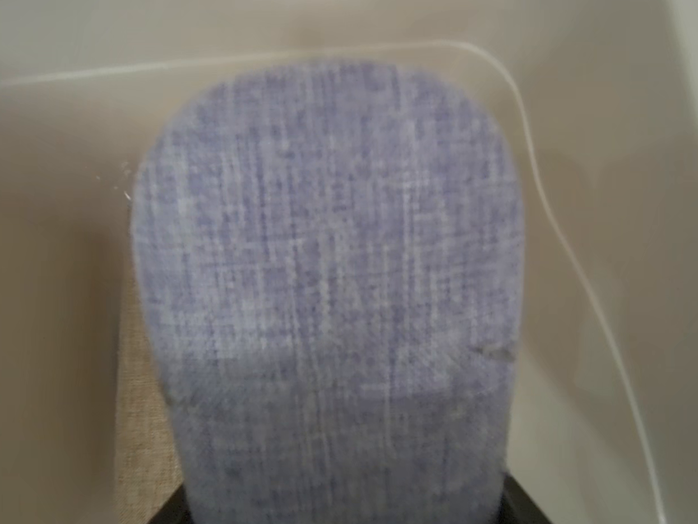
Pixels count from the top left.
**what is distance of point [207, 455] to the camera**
Maybe 6.3 cm.

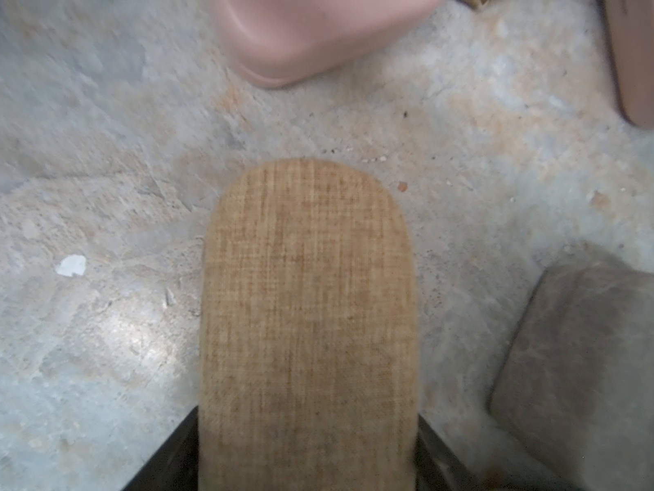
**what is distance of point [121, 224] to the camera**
Maybe 8.8 cm.

